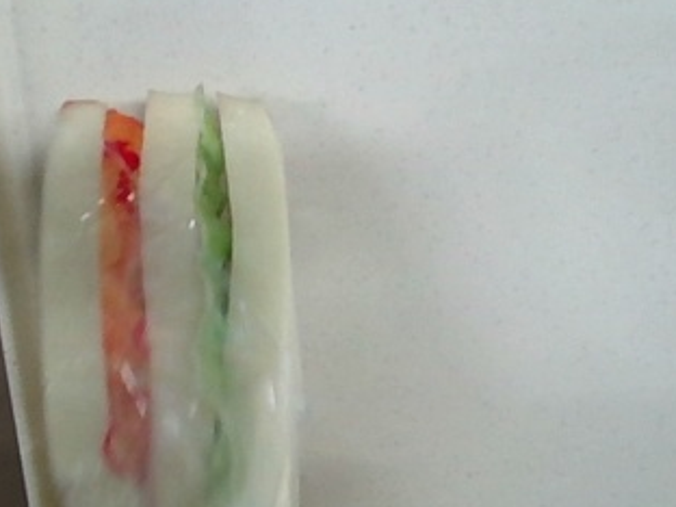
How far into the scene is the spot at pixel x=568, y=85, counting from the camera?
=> About 8.1 inches
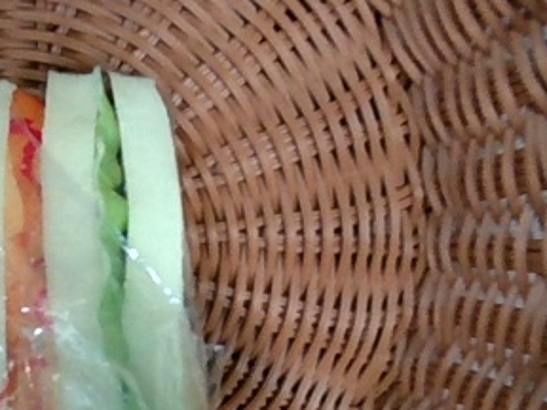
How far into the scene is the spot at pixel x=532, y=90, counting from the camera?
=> About 6.6 inches
